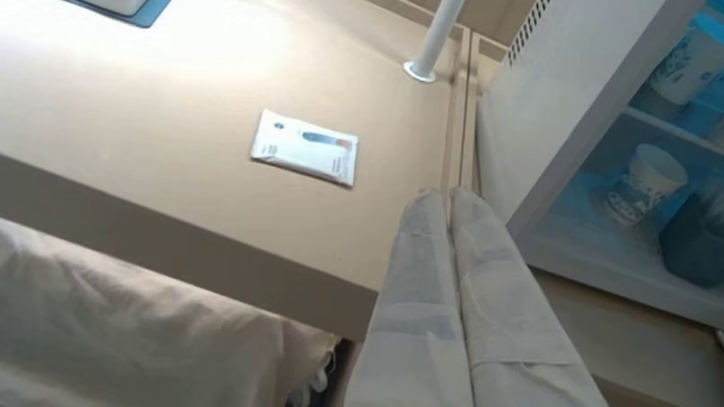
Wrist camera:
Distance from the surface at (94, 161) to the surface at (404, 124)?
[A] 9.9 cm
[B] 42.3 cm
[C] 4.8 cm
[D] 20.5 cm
[B]
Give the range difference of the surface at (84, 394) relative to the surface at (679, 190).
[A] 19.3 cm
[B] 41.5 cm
[A]
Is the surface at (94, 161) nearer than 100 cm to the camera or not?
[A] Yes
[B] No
[A]
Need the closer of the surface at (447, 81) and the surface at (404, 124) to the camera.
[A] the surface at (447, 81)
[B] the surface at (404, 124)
[B]
